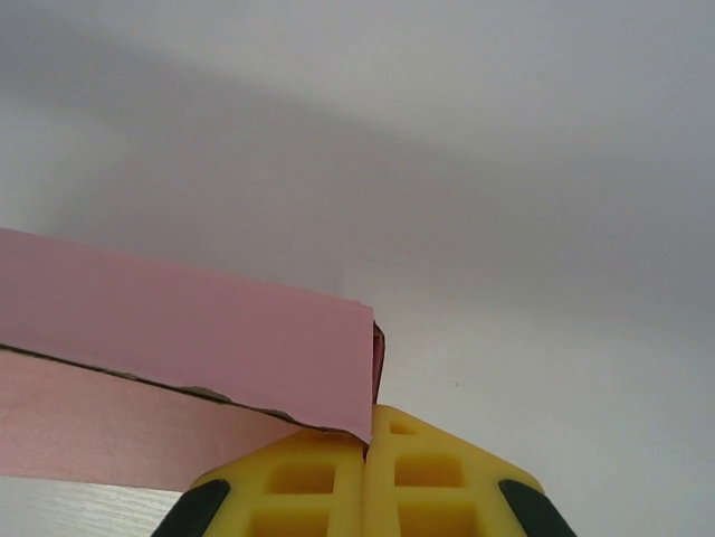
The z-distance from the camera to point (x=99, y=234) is 8in.
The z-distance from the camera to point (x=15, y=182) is 8in.
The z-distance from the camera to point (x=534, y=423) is 8in.
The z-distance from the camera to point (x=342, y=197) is 8in.
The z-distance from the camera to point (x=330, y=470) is 3in.
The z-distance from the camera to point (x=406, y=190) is 8in.
